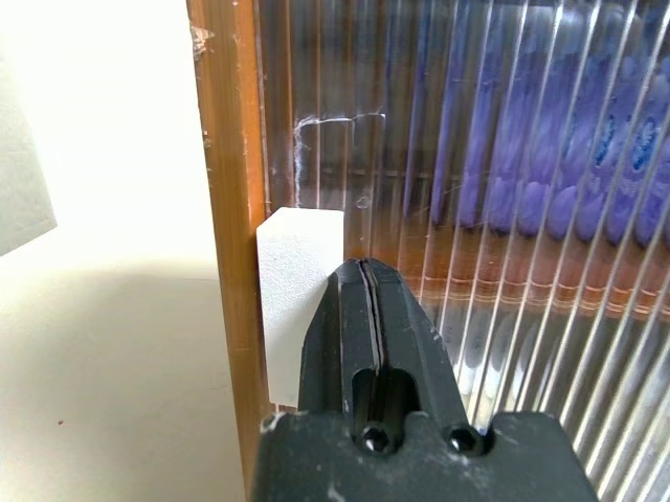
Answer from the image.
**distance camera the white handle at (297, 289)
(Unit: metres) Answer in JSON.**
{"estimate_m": 0.101}

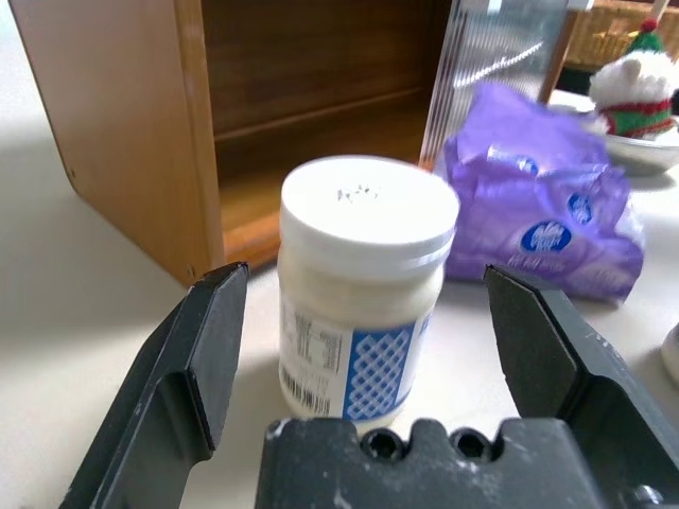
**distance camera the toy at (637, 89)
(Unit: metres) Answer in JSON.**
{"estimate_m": 0.402}

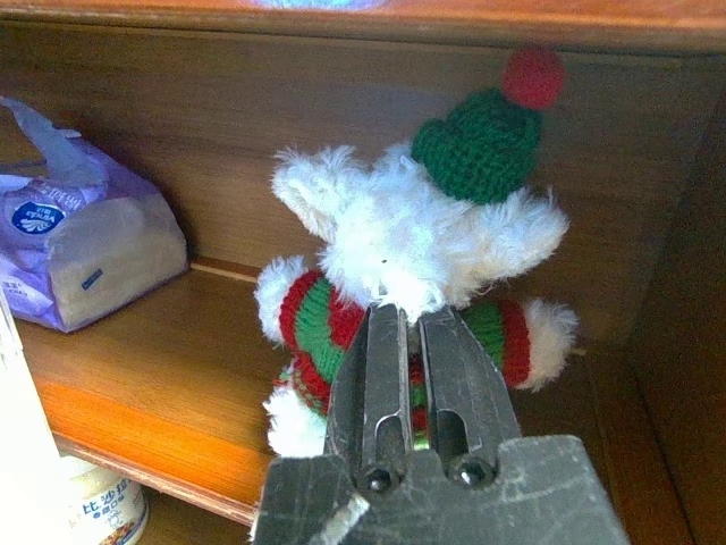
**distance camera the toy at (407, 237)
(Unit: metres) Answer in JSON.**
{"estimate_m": 0.128}

